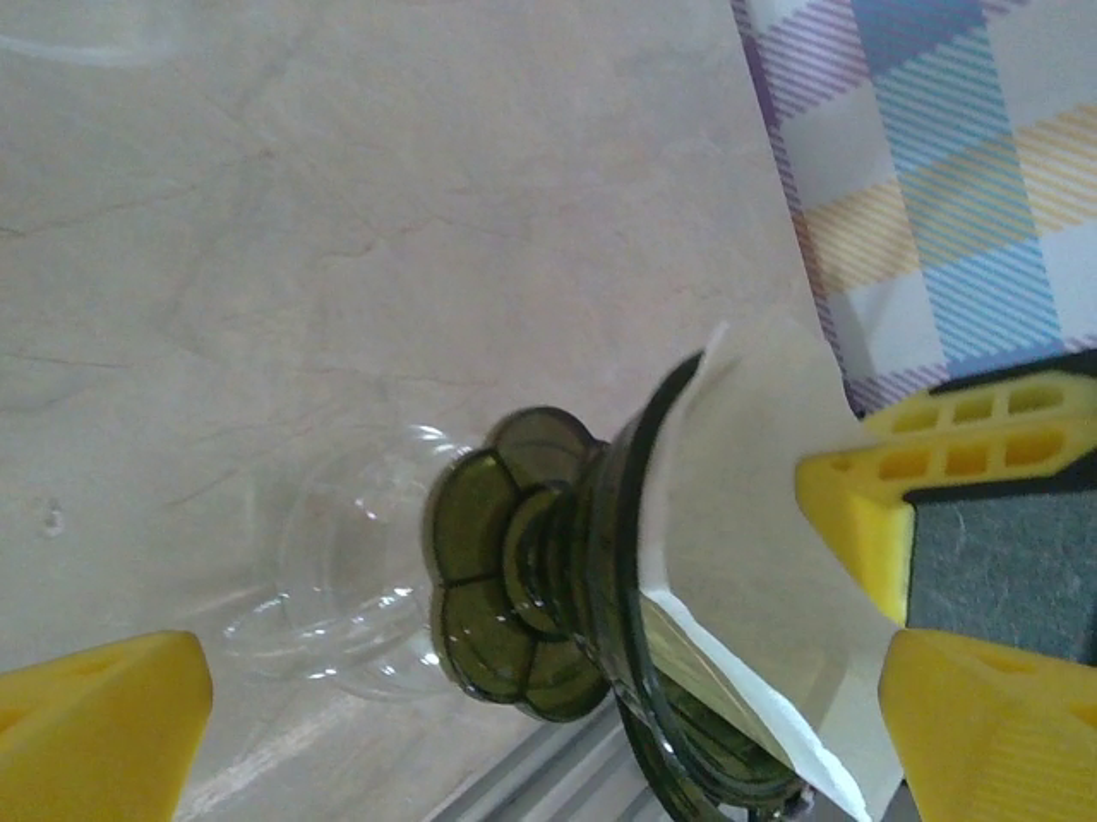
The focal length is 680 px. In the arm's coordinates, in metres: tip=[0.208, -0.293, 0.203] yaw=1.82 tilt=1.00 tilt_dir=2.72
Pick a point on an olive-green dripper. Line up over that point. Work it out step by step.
Olive-green dripper: at (532, 523)
Going straight down, the gripper lands at: (152, 627)
Error right in the picture: about 0.072 m
Error up in the picture: about 0.031 m
Picture right, in the arm's axes = (cos(yaw), sin(yaw)) = (cos(1.82), sin(1.82)) = (-0.247, 0.969)
Picture up, in the arm's axes = (-sin(yaw), cos(yaw)) = (-0.969, -0.247)
Move = error right * picture right + error up * picture up = 0.072 * (-0.247, 0.969) + 0.031 * (-0.969, -0.247) = (-0.048, 0.062) m
New position = tip + move = (0.208, -0.293) + (-0.048, 0.062) = (0.160, -0.231) m
Distance to move = sqrt((-0.048)^2 + 0.062^2) = 0.078 m
Lined up already (within 0.02 m)? 0.078 >= 0.02, so no
